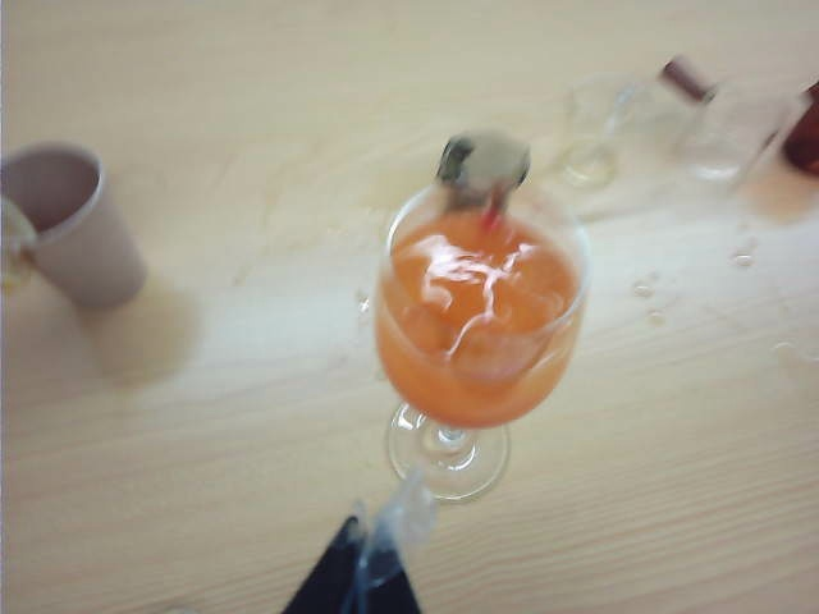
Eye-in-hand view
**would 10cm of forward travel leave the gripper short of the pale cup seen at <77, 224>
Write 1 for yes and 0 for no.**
1

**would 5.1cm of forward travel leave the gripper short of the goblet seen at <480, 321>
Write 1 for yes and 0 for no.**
1

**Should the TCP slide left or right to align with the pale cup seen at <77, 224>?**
left

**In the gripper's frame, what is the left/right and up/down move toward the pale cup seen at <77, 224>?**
18.3cm to the left, then 3.7cm down

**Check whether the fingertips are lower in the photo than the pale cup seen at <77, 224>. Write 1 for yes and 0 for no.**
1

